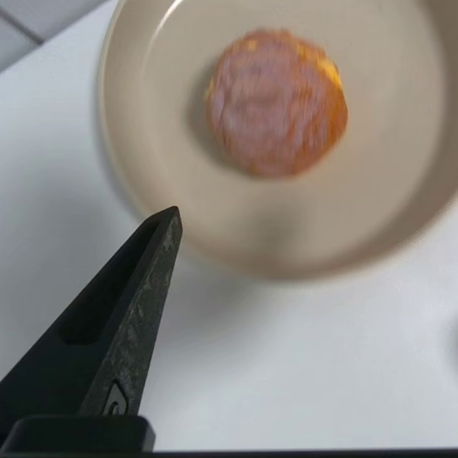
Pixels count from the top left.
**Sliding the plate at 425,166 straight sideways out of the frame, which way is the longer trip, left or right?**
left

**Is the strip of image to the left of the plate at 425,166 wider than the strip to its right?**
yes

